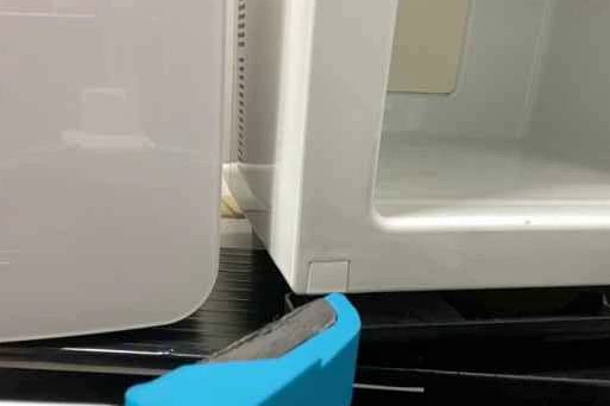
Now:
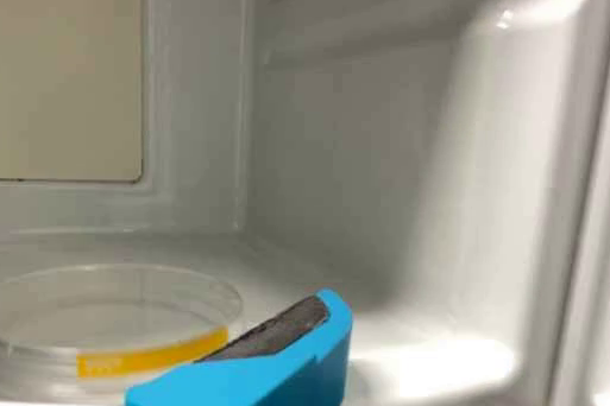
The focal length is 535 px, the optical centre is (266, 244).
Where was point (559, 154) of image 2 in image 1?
out of view
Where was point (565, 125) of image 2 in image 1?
out of view
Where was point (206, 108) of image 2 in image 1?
[510, 32]
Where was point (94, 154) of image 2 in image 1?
[420, 72]
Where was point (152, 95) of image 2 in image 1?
[470, 23]
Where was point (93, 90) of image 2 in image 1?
[427, 20]
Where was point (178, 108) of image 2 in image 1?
[489, 33]
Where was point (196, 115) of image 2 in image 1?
[502, 39]
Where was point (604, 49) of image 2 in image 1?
out of view
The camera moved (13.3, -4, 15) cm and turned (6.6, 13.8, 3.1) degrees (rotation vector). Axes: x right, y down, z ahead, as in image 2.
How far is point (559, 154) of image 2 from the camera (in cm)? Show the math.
Match in image 1: out of view, so can't triangulate
Estimated depth ~ 17.9 cm
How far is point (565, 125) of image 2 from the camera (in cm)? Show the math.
Match in image 1: out of view, so can't triangulate
Estimated depth ~ 17.6 cm
